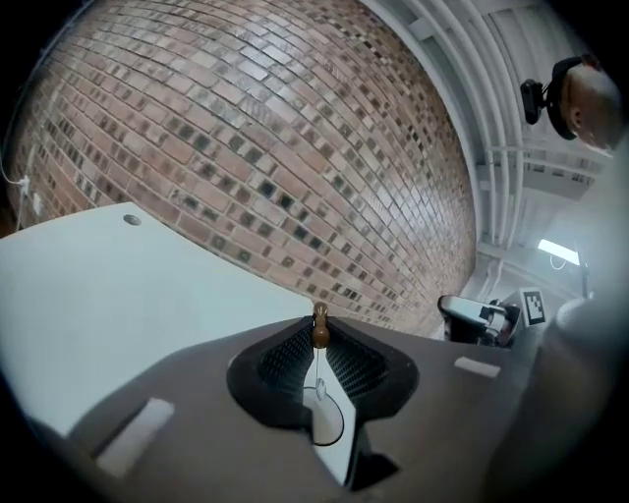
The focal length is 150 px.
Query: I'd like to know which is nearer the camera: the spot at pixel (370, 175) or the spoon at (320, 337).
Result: The spoon at (320, 337)
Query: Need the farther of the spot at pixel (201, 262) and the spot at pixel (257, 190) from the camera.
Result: The spot at pixel (257, 190)
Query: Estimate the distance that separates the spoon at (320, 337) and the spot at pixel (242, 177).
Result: 49 centimetres
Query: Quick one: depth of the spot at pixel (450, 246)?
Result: 113 centimetres
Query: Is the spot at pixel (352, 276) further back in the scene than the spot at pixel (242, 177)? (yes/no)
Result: Yes
